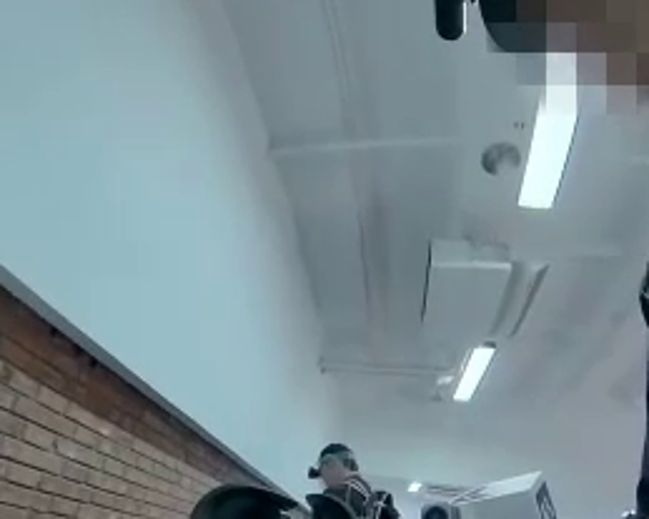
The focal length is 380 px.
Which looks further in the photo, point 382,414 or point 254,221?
point 382,414

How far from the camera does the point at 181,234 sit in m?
1.35

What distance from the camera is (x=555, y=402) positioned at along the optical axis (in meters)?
4.11

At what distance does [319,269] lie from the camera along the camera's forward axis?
123.76 inches

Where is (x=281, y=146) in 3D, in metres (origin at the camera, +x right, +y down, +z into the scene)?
(-0.241, -0.688, 2.399)

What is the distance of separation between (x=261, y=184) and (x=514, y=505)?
2127mm

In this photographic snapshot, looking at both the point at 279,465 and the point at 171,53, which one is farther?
the point at 279,465

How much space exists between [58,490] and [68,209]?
802 mm

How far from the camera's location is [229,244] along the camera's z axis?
5.703 ft

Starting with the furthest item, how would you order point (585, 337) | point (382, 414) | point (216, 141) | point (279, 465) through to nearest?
point (382, 414) > point (585, 337) > point (279, 465) > point (216, 141)

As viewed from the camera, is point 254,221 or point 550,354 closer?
point 254,221

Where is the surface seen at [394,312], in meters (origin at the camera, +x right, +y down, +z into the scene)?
(0.625, 0.446, 3.420)

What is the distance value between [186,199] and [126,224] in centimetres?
37.3

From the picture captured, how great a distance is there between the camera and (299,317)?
2.90 meters

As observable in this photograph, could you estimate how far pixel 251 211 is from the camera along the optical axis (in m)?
2.03

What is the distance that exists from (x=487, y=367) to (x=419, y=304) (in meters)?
0.86

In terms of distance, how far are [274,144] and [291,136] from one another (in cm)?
11.9

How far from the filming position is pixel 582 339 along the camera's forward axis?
334.3 centimetres

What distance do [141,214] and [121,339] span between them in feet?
1.32

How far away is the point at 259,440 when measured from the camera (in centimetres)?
198.7

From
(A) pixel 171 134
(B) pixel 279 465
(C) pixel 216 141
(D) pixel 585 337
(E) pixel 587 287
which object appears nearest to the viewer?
(A) pixel 171 134

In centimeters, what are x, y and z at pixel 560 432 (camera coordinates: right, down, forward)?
(306.3, 191.0, 422.8)

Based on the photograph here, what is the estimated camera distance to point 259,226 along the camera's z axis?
7.001ft
